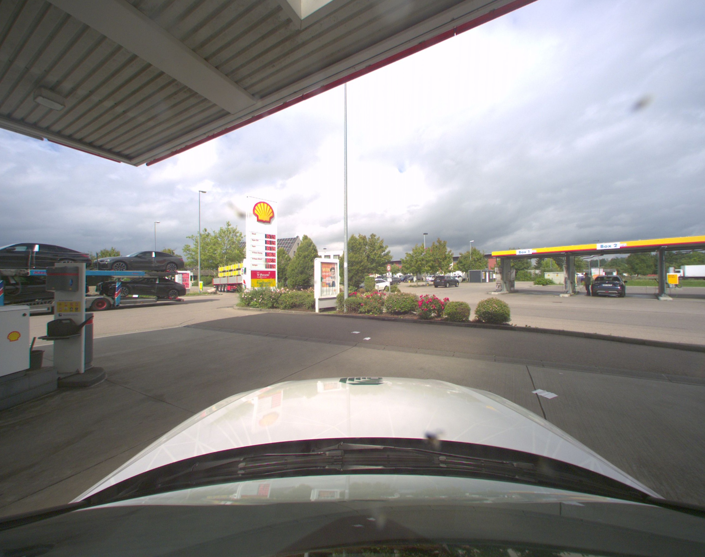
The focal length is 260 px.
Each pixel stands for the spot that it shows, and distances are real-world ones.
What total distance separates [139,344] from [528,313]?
14.3 m

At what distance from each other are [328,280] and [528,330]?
8.94m

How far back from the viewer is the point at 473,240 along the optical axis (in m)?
52.5

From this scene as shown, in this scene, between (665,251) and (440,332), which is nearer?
(440,332)

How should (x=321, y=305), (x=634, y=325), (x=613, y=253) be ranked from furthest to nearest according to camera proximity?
1. (x=613, y=253)
2. (x=321, y=305)
3. (x=634, y=325)

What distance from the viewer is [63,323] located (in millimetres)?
4109

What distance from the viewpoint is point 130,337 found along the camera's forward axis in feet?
25.0

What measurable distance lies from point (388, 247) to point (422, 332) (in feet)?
80.2

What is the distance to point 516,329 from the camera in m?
7.62

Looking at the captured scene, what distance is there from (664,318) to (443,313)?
345 inches

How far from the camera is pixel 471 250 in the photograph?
55103 millimetres

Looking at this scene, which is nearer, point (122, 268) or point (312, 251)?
point (122, 268)

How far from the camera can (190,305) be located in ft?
61.2

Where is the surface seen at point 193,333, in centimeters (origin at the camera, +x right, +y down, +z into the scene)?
(-527, 178, 847)

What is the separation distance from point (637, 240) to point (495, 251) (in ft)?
27.8

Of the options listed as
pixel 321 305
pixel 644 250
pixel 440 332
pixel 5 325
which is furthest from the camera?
pixel 644 250

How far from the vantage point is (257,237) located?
57.1 feet

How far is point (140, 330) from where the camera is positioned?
899cm

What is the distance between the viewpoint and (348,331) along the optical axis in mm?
7866

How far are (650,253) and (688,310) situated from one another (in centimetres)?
861

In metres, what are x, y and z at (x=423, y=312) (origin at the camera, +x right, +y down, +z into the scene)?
(2.35, 1.24, 9.45)

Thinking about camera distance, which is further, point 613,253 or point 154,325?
point 613,253

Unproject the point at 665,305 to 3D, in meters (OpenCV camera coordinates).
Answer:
(16.05, 1.47, 13.76)
